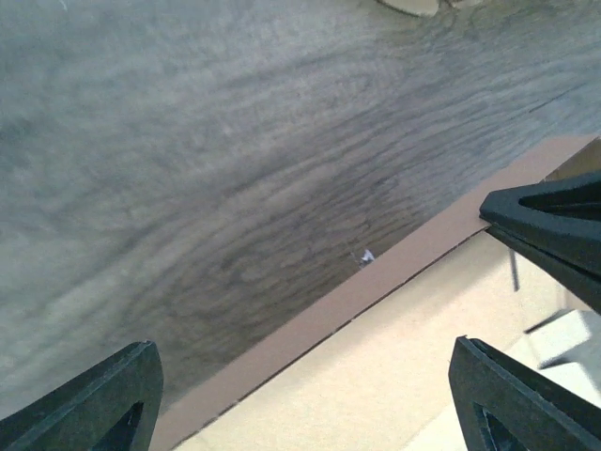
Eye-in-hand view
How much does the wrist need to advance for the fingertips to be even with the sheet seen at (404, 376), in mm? Estimated 97 mm.
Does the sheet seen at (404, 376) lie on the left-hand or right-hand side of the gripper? It's right for the sheet seen at (404, 376).
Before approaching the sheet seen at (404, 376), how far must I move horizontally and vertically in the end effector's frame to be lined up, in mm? It's 62 mm to the right and 108 mm down.
